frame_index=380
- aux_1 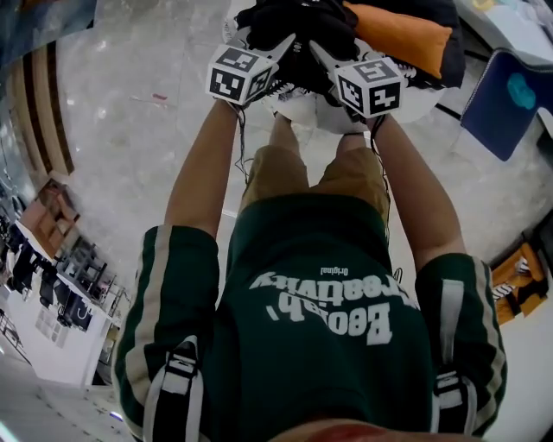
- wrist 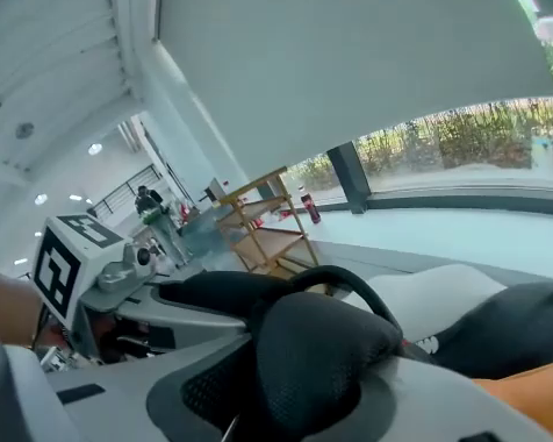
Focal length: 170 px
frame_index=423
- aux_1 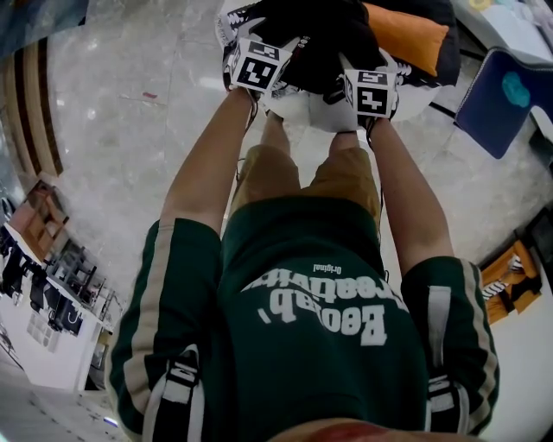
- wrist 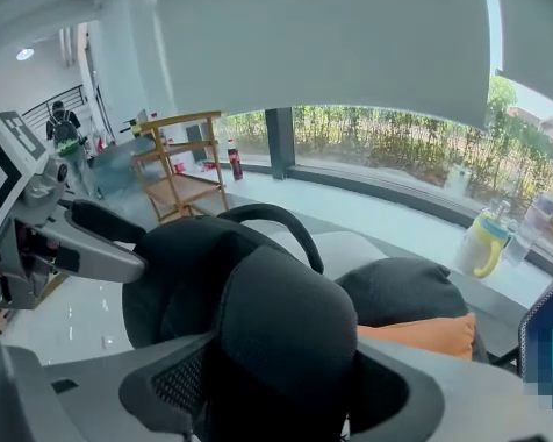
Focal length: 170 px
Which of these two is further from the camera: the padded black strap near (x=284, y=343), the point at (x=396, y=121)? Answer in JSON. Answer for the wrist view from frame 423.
{"estimate": "point at (x=396, y=121)"}
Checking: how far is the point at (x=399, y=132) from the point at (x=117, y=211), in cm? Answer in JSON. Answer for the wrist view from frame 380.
{"estimate_cm": 903}
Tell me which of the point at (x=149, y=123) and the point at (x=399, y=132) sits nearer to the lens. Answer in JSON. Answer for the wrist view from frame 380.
{"estimate": "point at (x=399, y=132)"}
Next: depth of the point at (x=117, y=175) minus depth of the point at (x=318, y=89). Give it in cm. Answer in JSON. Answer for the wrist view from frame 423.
{"estimate_cm": 44}
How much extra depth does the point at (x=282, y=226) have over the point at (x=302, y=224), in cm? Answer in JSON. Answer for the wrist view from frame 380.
{"estimate_cm": 24}
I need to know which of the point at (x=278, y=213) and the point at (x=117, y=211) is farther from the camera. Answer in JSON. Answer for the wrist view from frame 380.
{"estimate": "point at (x=117, y=211)"}
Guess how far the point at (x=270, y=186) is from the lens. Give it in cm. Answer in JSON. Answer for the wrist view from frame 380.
{"estimate_cm": 187}
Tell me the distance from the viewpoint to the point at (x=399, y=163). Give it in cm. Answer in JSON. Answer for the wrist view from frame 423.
{"estimate_cm": 72}
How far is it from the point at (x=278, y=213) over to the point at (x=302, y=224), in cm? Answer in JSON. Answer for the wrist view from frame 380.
{"estimate_cm": 65}
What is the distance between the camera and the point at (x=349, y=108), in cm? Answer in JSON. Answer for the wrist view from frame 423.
{"estimate_cm": 75}
